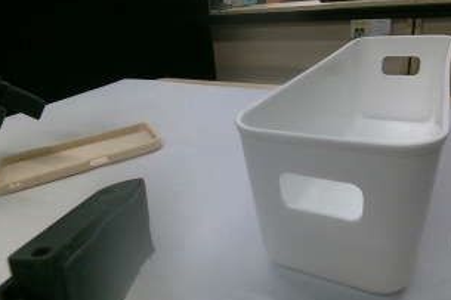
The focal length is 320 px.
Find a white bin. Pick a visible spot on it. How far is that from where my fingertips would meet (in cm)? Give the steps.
Where the fingertips would meet: at (298, 192), depth ≈ 11.2 cm
White bin: at (352, 161), depth ≈ 13.3 cm
Ahead = object depth − fingertip depth = 13.3 − 11.2 = 2.1 cm
Right of the fingertips ≈ 2.4 cm
Down from the fingertips ≈ -1.1 cm
Distance = √(ahead² + right² + down²) = √(2.1² + 2.4² + (-1.1)²) = 3.4 cm
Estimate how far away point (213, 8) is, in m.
1.912
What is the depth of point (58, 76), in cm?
132.9
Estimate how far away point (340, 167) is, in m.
0.138
